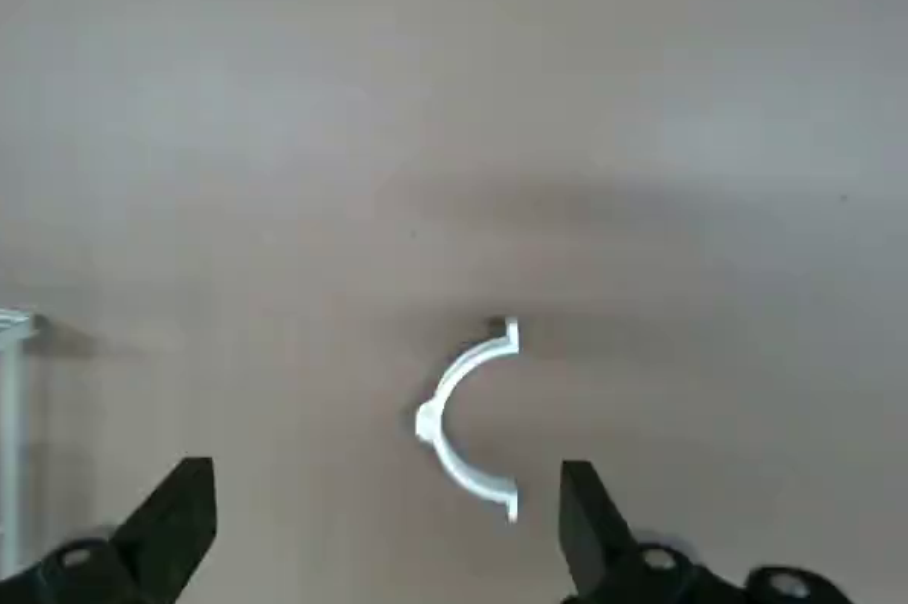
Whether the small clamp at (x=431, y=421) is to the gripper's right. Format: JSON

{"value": true}

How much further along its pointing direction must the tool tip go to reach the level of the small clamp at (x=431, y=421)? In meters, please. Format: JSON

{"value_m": 0.260}

